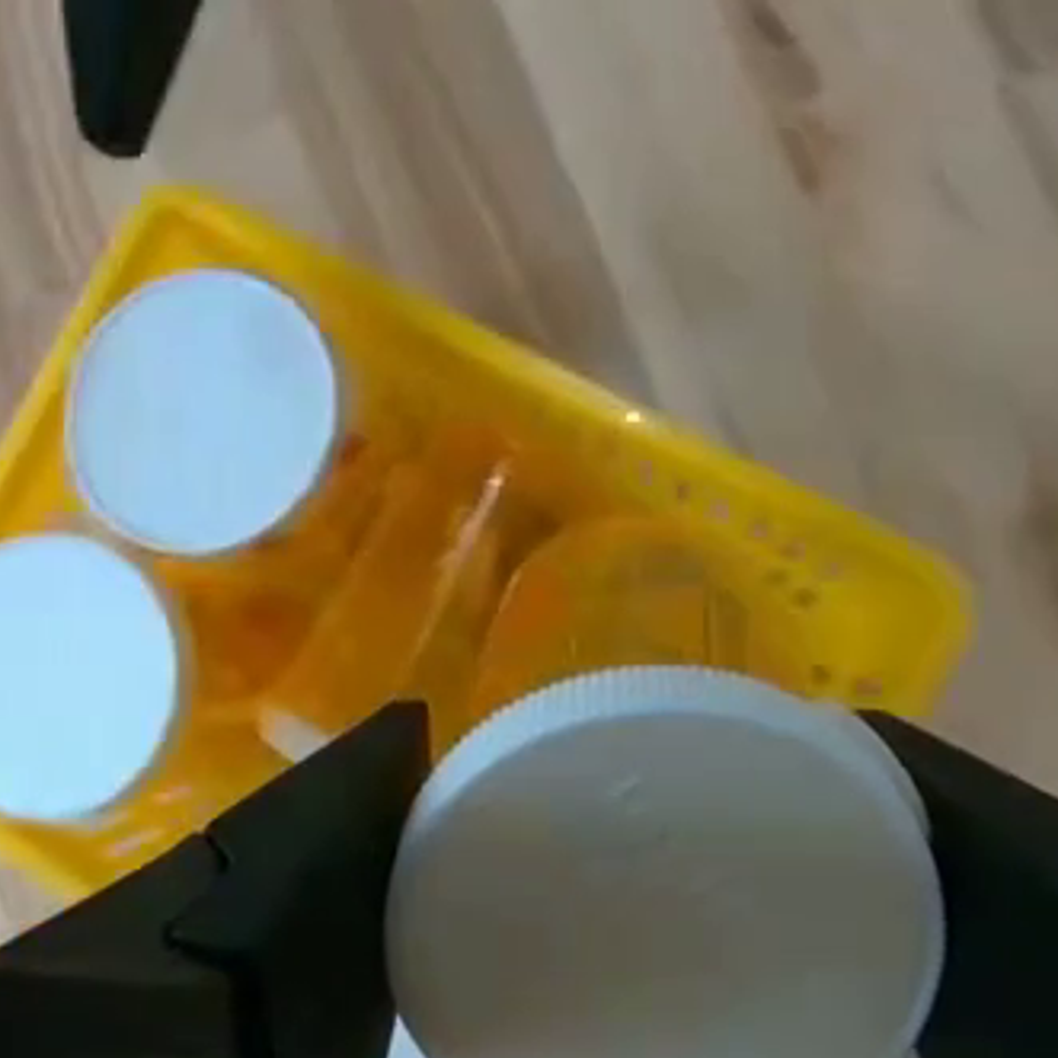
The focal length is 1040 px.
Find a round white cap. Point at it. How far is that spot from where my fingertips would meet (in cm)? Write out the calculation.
Where the fingertips would meet: pixel (652, 765), depth ≈ 11.0 cm
Round white cap: pixel (666, 893), depth ≈ 8.1 cm
Forward = object depth - fingertip depth = 8.1 - 11.0 = -2.9 cm
Right of the fingertips ≈ -0.2 cm
Down from the fingertips ≈ 0.5 cm
Straight-line distance = √(forward² + right² + down²) = √((-2.9)² + (-0.2)² + 0.5²) = 2.9 cm
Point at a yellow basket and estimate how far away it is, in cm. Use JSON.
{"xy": [864, 589], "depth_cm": 15.9}
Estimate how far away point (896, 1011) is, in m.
0.082
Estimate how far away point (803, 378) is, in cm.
21.6
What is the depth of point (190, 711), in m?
0.159
